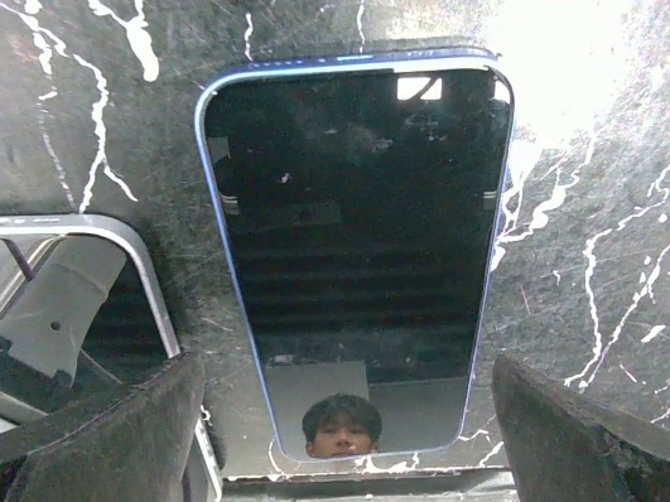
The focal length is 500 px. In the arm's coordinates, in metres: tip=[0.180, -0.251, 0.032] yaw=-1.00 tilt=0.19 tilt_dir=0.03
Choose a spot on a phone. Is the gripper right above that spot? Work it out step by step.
Phone: pixel (355, 169)
Spot straight below the gripper: (342, 331)
Error right in the image ≈ 0.003 m
Error up in the image ≈ 0.057 m
Image right, in the arm's axes = (cos(yaw), sin(yaw)) = (cos(-1.00), sin(-1.00)) = (0.540, -0.841)
Image up, in the arm's axes = (-sin(yaw), cos(yaw)) = (0.841, 0.540)
Move = error right · image right + error up · image up = 0.003 · (0.540, -0.841) + 0.057 · (0.841, 0.540) = (0.050, 0.028) m
Goal = tip + move = (0.180, -0.251) + (0.050, 0.028) = (0.230, -0.223) m
Length of the move = √(0.050² + 0.028²) = 0.057 m
Lined up (within 0.02 m)? 0.057 ≥ 0.02, so no
